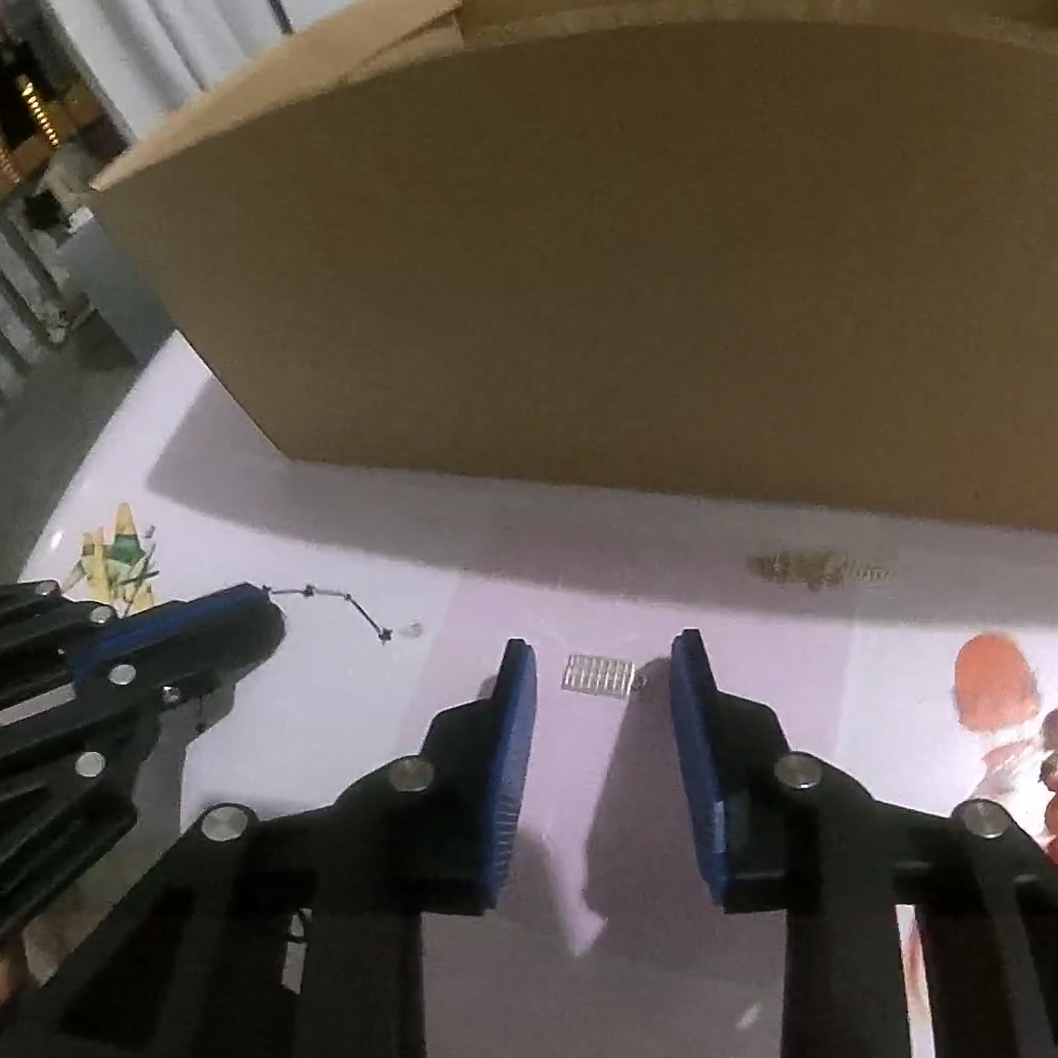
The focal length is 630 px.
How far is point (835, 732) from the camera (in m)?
0.115
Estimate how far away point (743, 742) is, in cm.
8.5
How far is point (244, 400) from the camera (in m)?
0.164
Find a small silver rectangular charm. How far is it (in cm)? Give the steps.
Position in the image: (601, 674)
Edges: (563, 671), (642, 682)
Size in the image = √((642 − 563)² + (682 − 671)²) = 80 px
Real size ≈ 1.7 cm
Distance = focal length × real size / size in the image = 630 × 1.7 / 80 = 13.4 cm
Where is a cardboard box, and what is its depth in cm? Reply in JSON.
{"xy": [759, 239], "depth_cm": 8.2}
